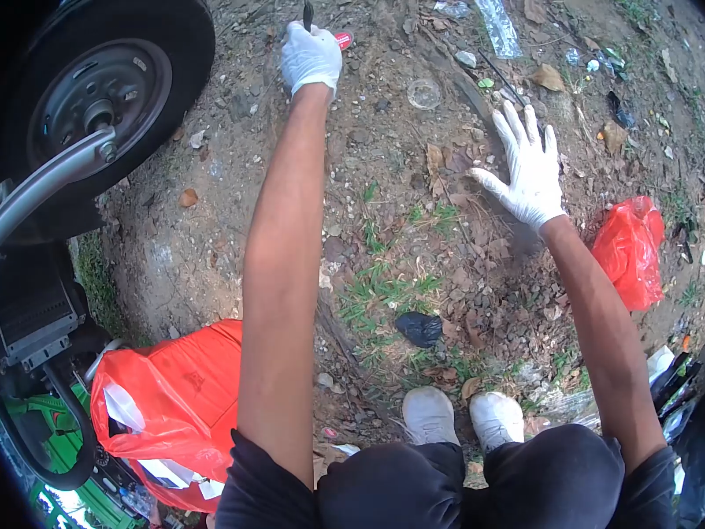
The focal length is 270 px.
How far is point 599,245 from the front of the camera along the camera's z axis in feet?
1.031

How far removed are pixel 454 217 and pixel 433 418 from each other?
1.402 feet

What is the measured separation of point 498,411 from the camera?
17.73 inches

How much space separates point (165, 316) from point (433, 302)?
0.862 m

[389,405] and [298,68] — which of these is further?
[389,405]

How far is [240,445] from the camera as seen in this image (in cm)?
16.6

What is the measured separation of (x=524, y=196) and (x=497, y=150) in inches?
3.47

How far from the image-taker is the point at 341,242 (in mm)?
471

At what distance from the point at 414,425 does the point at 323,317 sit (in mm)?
317

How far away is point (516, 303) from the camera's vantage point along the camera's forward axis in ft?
1.366

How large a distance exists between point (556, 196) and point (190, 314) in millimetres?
928

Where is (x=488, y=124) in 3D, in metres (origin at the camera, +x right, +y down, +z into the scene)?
(0.204, -0.219, 0.338)

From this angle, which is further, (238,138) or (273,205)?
(238,138)

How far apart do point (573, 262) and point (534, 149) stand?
18.1cm

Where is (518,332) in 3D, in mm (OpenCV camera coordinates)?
(311, 129, 429)

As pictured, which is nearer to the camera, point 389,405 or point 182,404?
point 182,404

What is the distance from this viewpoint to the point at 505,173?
0.358m

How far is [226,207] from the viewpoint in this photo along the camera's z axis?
52.4cm

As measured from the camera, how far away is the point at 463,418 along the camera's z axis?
53.5 centimetres

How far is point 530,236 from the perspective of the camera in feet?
1.260

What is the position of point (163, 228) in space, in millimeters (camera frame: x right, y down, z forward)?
(-525, -102, 612)

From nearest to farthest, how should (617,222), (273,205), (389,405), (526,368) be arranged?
(273,205), (617,222), (526,368), (389,405)

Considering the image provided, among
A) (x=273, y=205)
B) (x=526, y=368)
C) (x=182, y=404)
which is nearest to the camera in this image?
(x=273, y=205)
